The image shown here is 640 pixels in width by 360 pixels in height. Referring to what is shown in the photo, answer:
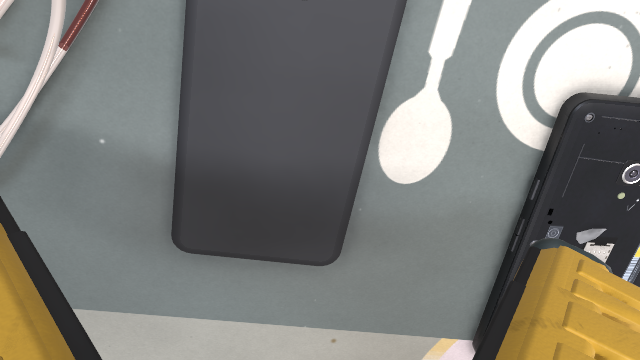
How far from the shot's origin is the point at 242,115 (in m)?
0.19

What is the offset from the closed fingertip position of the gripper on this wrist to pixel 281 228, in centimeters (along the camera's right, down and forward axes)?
(-0.6, 0.2, 10.1)

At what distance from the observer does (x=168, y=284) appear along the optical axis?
0.767ft

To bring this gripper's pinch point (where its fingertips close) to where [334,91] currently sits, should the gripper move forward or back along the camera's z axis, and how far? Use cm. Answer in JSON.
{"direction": "forward", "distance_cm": 7.3}

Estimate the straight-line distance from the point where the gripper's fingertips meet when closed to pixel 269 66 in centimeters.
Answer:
8.9

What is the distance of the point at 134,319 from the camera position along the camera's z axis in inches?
9.55

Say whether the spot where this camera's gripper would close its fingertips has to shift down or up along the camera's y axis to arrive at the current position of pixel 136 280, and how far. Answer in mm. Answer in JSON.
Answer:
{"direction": "down", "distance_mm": 27}

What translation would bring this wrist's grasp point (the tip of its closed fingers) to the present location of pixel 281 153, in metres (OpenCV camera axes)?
(-0.005, -0.029, 0.083)

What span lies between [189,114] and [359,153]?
0.220ft

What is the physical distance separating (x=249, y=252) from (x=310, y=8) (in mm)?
106

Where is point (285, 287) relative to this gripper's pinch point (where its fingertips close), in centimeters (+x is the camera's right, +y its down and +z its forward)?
(-0.6, 3.2, 12.4)

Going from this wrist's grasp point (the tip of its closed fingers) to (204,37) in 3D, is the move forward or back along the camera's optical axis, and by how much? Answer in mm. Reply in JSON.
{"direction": "forward", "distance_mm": 59}

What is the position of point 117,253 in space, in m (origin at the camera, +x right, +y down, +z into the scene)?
(-0.089, 0.032, 0.223)

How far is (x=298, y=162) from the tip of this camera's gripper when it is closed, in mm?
90

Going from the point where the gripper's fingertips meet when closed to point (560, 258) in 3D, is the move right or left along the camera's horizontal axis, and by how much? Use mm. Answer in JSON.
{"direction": "right", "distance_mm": 62}

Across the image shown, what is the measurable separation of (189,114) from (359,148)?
0.218 ft

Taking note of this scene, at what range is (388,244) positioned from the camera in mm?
233

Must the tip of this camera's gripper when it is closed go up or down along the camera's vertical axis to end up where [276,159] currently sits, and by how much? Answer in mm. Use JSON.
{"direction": "up", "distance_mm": 27}

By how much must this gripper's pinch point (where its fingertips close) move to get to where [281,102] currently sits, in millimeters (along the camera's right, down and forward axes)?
(-4, -48, 73)

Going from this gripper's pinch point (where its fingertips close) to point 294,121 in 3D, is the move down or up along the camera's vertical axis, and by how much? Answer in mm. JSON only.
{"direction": "up", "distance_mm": 41}
